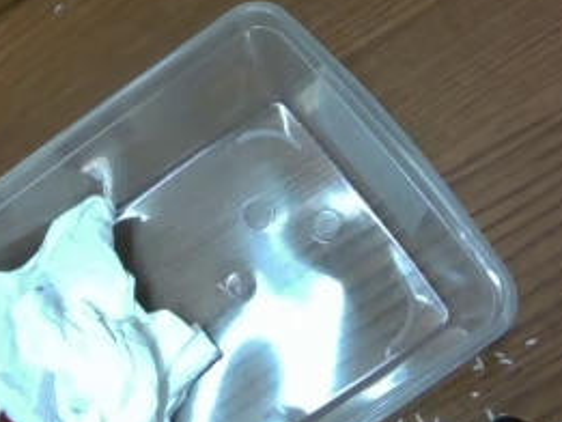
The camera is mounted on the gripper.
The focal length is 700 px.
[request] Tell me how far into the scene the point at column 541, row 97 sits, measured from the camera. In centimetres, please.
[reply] 41.2 centimetres
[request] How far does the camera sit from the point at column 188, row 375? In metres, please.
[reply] 0.380 metres
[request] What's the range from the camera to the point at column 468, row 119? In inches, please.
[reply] 16.3 inches
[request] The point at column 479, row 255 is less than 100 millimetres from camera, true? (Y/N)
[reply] N
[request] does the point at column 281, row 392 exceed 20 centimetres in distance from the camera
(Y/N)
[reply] Y
